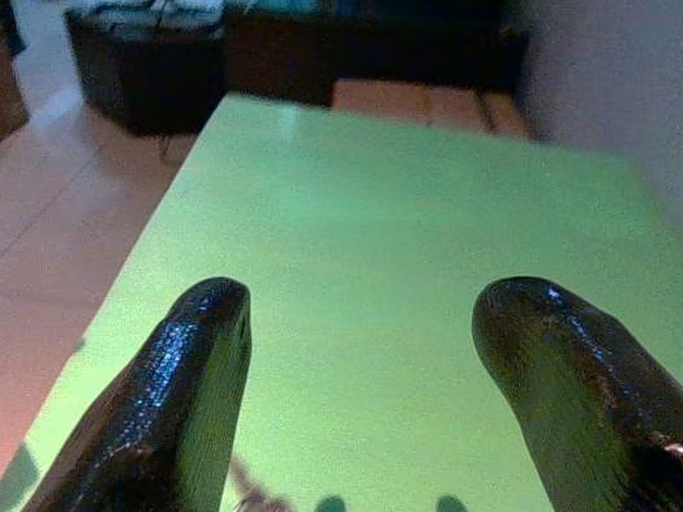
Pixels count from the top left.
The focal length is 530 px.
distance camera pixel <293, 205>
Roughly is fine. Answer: 44 centimeters
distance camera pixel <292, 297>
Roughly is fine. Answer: 36 centimeters
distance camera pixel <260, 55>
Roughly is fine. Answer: 92 centimeters
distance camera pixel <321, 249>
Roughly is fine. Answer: 40 centimeters
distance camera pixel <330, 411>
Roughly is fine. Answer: 30 centimeters
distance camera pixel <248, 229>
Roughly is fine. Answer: 41 centimeters
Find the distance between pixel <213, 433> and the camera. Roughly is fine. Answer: 7 centimeters
